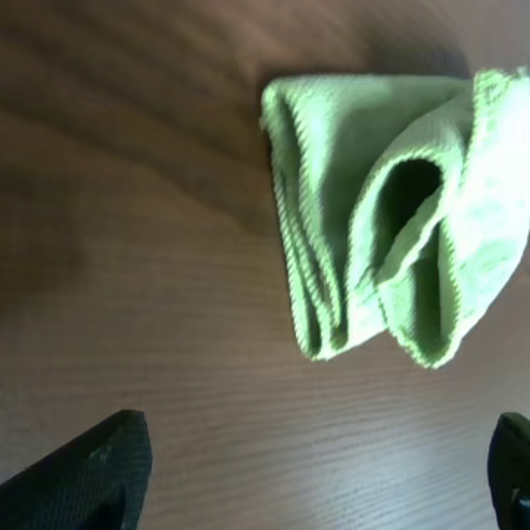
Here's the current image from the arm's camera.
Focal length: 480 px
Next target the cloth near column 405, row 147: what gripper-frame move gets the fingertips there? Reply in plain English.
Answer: That's 28 mm to the right, 39 mm up and 79 mm forward.
